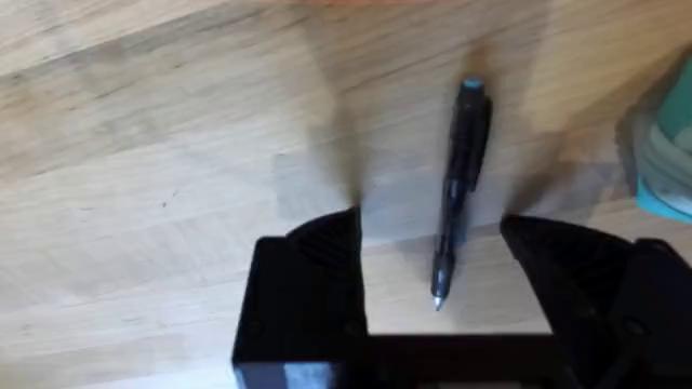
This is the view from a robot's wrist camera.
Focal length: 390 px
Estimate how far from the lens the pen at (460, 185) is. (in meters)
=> The camera is 0.185 meters from the pen at (460, 185).
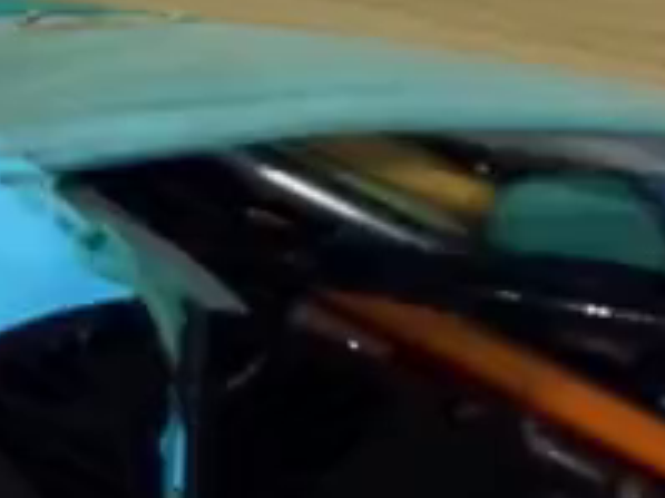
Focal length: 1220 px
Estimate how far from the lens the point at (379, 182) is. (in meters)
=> The camera is 0.265 meters from the point at (379, 182).
